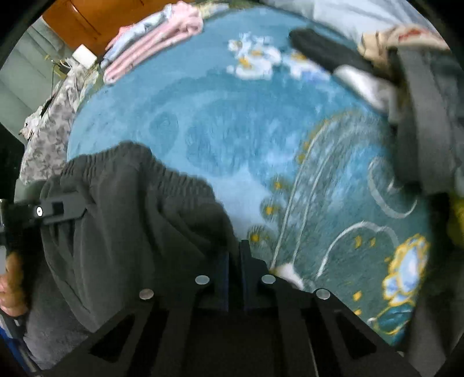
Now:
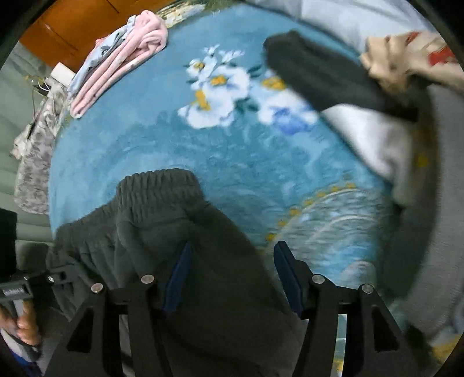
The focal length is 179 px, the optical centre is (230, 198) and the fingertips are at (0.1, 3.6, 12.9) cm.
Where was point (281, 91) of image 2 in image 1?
[304, 60]
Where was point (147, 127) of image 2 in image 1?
[198, 78]
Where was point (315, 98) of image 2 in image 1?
[327, 63]
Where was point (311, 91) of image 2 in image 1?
[323, 59]
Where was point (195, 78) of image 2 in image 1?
[236, 50]
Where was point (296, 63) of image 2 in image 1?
[312, 44]
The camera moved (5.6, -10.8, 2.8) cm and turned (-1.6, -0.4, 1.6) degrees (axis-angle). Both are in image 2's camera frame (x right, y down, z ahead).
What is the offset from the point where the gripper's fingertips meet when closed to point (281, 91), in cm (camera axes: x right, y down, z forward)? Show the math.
Same point in image 1: (304, 60)
Lens distortion: too large to triangulate
Depth by eye ~ 16.8 cm
Right of the camera ~ 5.6 cm
Down from the camera ~ -11.9 cm
From the fingertips = (right, down, depth) - fingertips = (5.6, -11.9, 16.8) - (0.1, 3.6, 12.9) = (5.5, -15.5, 3.9) cm
Would closing now pinch that exact spot? no
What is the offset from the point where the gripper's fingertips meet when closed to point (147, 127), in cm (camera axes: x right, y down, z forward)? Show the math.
Same point in image 1: (198, 78)
Lens distortion: too large to triangulate
Depth by eye ~ 21.1 cm
Right of the camera ~ -11.3 cm
Down from the camera ~ -9.7 cm
From the fingertips = (right, down, depth) - fingertips = (-11.3, -9.7, 21.1) - (0.1, 3.6, 12.9) = (-11.4, -13.3, 8.2) cm
Would closing now pinch that exact spot? no
